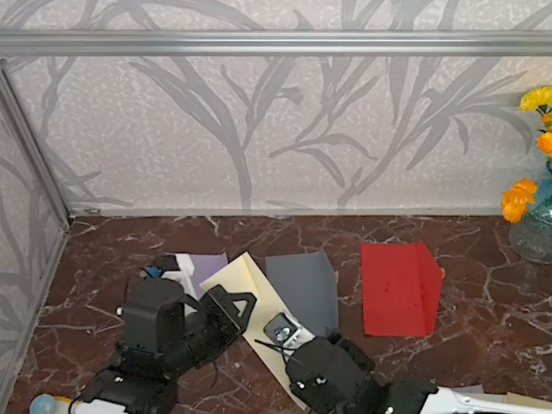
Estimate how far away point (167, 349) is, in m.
0.671
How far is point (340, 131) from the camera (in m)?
1.121
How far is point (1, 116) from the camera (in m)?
1.040
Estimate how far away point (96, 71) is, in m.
1.017
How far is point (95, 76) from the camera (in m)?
1.025
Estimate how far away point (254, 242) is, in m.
1.191
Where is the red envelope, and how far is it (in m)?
(402, 282), 1.123 m
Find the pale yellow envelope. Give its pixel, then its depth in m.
(239, 277), 0.846 m
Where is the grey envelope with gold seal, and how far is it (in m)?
(307, 285), 1.120 m
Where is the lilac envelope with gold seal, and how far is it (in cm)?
(201, 273), 79.1 cm
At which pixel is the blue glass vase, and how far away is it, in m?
(551, 228), 1.075 m
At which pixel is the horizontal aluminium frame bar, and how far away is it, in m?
(1, 46), 0.950 m
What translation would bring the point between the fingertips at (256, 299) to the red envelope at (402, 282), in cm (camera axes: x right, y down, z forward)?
24.8, -1.4, 29.8
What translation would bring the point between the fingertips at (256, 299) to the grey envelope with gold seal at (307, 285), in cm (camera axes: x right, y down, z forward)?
6.6, -1.0, 29.5
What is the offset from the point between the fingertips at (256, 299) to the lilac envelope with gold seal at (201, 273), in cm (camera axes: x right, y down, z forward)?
-7.1, -3.8, -3.4
